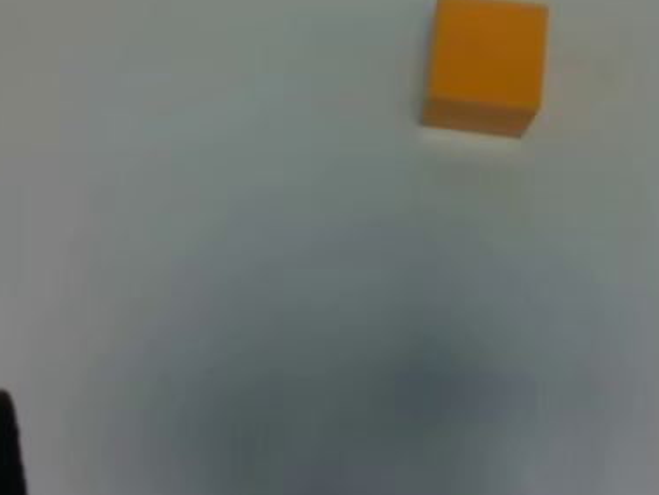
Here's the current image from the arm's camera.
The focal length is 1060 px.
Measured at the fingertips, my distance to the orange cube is 26 centimeters.
